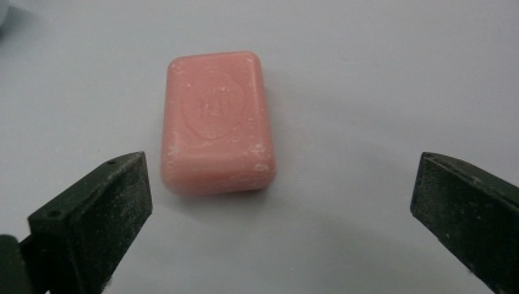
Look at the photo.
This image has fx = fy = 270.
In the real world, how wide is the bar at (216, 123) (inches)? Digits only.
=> 2.0
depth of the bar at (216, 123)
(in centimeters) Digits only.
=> 12.5
